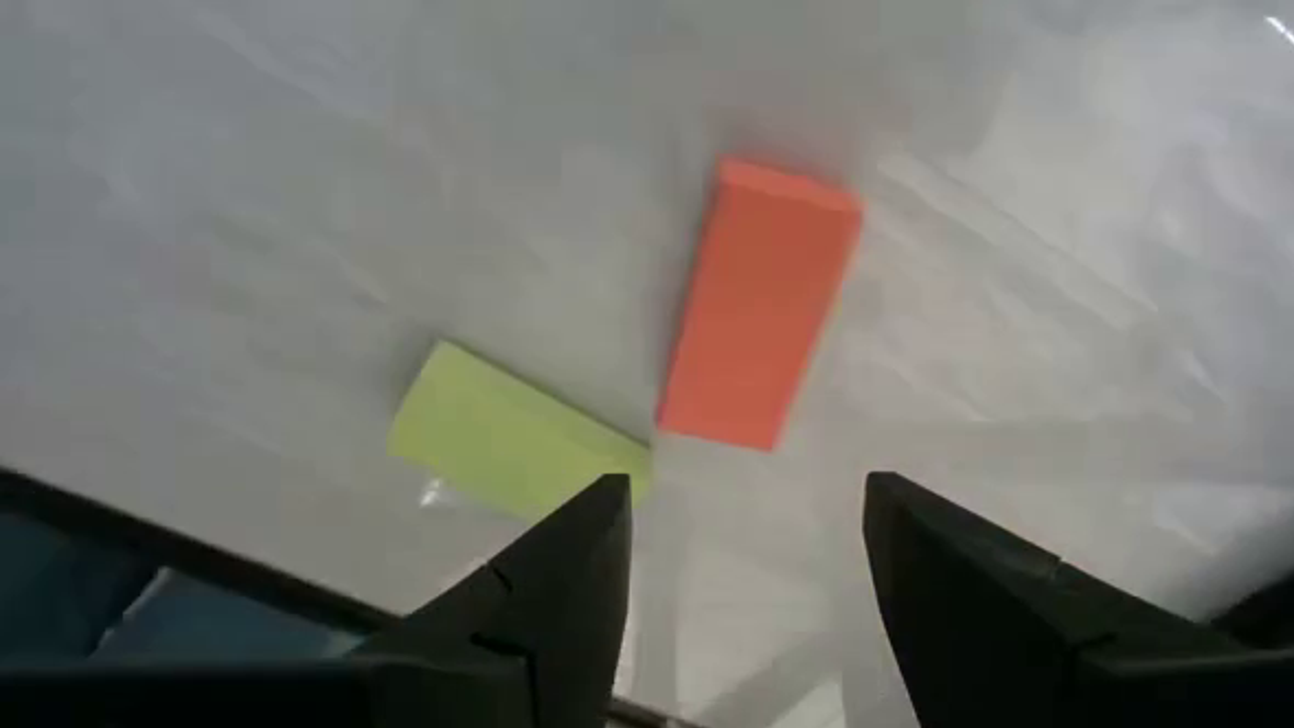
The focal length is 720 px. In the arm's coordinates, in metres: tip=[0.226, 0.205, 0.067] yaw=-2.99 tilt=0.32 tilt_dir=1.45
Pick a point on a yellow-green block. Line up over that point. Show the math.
Yellow-green block: pixel (509, 430)
Spot straight below the gripper: (770, 315)
Error right in the image ≈ -0.061 m
Error up in the image ≈ -0.034 m
Image right, in the arm's axes = (cos(yaw), sin(yaw)) = (cos(-2.99), sin(-2.99)) = (-0.989, -0.151)
Image up, in the arm's axes = (-sin(yaw), cos(yaw)) = (0.151, -0.989)
Move = error right × image right + error up × image up = -0.061 × (-0.989, -0.151) + (-0.034) × (0.151, -0.989) = (0.055, 0.043) m
New position = tip + move = (0.226, 0.205) + (0.055, 0.043) = (0.281, 0.248) m
Length of the move = √(0.055² + 0.043²) = 0.070 m
Lined up before the move (within 0.02 m)? 0.070 ≥ 0.02, so no
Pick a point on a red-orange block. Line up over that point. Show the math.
Red-orange block: pixel (757, 303)
Spot straight below the gripper: (770, 315)
Error right in the image ≈ -0.003 m
Error up in the image ≈ 0.002 m
Image right, in the arm's axes = (cos(yaw), sin(yaw)) = (cos(-2.99), sin(-2.99)) = (-0.989, -0.151)
Image up, in the arm's axes = (-sin(yaw), cos(yaw)) = (0.151, -0.989)
Move = error right × image right + error up × image up = -0.003 × (-0.989, -0.151) + 0.002 × (0.151, -0.989) = (0.003, -0.002) m
New position = tip + move = (0.226, 0.205) + (0.003, -0.002) = (0.229, 0.203) m
Length of the move = √(0.003² + (-0.002)²) = 0.004 m
Lined up before the move (within 0.02 m)? 0.004 < 0.02, so yes
